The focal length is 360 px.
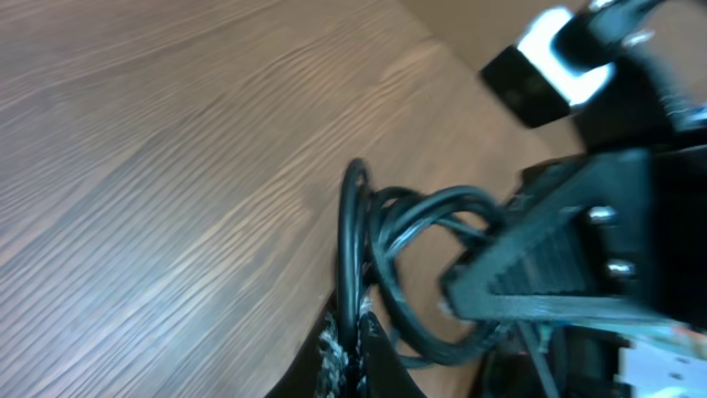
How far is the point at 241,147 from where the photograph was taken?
445 mm

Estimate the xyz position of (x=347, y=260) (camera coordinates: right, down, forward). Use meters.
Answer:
(-0.002, 0.016, 0.098)

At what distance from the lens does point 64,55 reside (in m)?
0.392

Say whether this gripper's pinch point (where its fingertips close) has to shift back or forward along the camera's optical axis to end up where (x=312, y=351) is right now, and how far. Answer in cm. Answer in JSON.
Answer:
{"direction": "back", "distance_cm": 2.6}

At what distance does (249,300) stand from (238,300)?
0.037ft

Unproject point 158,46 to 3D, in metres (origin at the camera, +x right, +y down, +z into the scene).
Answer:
(-0.248, -0.193, 0.451)

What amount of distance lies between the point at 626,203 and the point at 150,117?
44.3 centimetres

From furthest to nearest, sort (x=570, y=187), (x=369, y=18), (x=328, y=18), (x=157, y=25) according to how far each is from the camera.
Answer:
(x=369, y=18), (x=328, y=18), (x=157, y=25), (x=570, y=187)

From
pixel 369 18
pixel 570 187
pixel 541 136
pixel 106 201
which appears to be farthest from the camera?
pixel 541 136

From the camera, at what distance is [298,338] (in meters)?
0.381

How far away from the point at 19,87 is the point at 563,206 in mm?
485

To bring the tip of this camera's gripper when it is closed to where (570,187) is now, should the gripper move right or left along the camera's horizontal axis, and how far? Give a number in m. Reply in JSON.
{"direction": "right", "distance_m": 0.082}

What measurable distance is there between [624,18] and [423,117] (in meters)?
0.507

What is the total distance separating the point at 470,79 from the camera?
0.771m

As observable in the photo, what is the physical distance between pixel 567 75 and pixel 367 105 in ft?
1.489

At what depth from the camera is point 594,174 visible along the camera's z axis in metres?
0.132

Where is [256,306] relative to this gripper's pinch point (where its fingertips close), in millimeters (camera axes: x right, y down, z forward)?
(-101, 78, 280)

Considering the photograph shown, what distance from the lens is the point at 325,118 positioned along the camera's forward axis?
529 mm

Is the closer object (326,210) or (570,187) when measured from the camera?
(570,187)

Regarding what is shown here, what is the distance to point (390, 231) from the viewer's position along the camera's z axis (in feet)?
0.425

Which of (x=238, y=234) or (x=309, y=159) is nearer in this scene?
(x=238, y=234)

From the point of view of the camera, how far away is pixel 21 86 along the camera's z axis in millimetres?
358

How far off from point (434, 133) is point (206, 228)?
41.8cm

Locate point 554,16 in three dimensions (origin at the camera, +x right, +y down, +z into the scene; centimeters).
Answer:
(7.8, -7.2, 13.9)

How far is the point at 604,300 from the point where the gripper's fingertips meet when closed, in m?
0.102

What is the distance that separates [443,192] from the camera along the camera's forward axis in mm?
141
